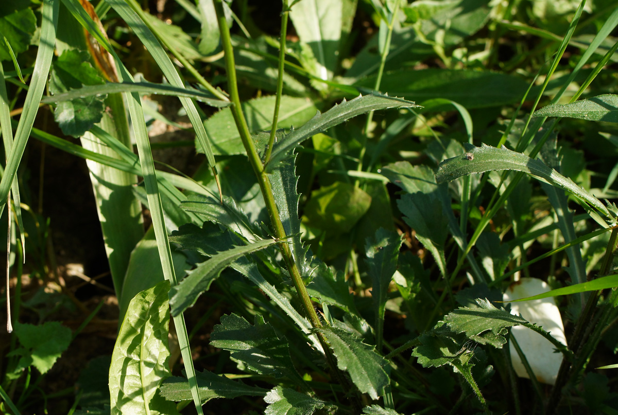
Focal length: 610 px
Operator: Okay, and how long is the pale green leaf underside at (x=135, y=88)?
Robot: Approx. 5.7 centimeters
Operator: Which object has the greater depth, the green plant stem at (x=269, y=194) or the pale green leaf underside at (x=135, y=88)?
Robot: The green plant stem
Operator: Along the viewing direction, how far away is the shaded leaf at (x=510, y=162)?
Robot: Approx. 23.8 centimeters
Operator: Estimate how far the shaded leaf at (x=510, y=162) lies from the pale green leaf underside at (x=135, y=88) in the physical scene.
Robot: Approx. 14.1 centimeters
